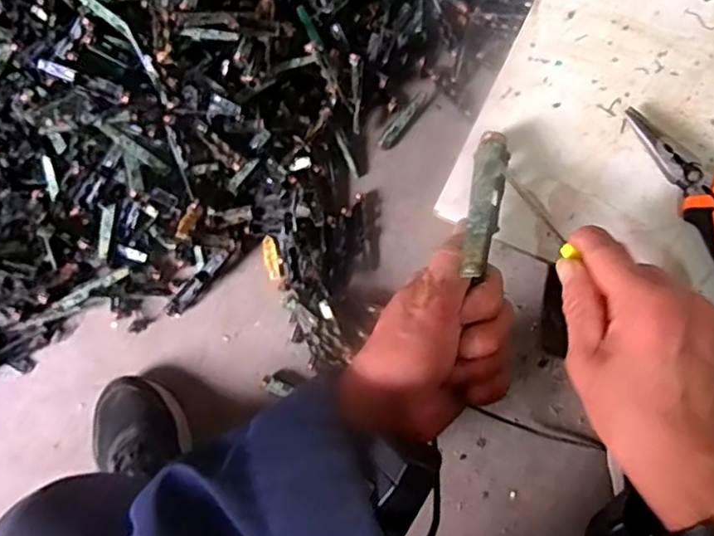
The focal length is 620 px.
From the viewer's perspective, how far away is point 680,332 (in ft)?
0.844

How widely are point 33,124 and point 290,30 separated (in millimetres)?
316

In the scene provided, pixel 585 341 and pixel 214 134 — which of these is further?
pixel 214 134

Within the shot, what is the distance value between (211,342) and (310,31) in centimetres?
41.6

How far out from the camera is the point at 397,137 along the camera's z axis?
2.836 ft

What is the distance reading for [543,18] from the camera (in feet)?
1.299

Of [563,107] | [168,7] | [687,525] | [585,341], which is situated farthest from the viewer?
[168,7]

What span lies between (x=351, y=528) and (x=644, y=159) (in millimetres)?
272

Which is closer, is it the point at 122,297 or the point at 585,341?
the point at 585,341

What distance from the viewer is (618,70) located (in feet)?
1.254

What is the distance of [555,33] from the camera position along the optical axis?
15.47 inches

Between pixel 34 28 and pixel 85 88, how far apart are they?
95mm

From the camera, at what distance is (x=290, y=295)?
0.819m

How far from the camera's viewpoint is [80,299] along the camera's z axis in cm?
87.0

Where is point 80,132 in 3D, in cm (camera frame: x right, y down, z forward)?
(-31.2, -16.3, 80.0)

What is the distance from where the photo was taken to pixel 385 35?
0.842m

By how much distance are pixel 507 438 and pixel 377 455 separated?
20.62 inches

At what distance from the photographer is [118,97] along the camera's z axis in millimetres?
783

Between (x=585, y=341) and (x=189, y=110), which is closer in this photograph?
(x=585, y=341)

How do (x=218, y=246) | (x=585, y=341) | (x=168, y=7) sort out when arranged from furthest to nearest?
(x=218, y=246) → (x=168, y=7) → (x=585, y=341)

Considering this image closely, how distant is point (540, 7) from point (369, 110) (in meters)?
0.482

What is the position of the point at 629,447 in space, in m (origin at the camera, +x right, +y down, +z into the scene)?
(0.124, 0.081, 0.269)

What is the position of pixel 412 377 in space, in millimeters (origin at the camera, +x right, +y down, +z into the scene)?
(29, 52, 308)
